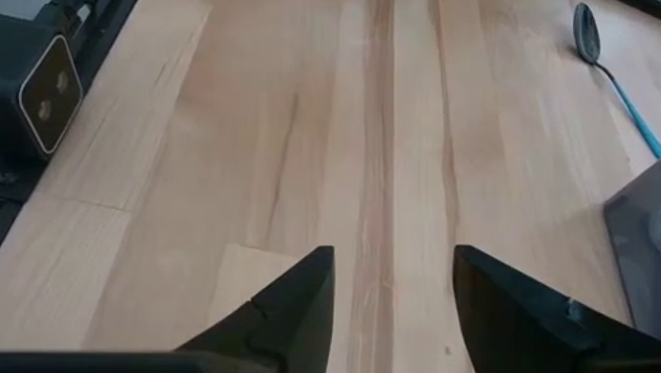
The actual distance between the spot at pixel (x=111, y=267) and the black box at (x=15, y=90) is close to 3.3 in.
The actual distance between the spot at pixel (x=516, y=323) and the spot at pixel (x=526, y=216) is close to 10.0 in.
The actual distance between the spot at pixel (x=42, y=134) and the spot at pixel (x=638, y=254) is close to 14.9 in.
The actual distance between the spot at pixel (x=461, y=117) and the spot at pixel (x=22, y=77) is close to 10.8 in.
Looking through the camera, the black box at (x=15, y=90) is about 6.9 in away.
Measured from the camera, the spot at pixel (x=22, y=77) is 7.0 in away.
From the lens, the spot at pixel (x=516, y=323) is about 2.8 in away.
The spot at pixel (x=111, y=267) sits 8.0 in from the camera.
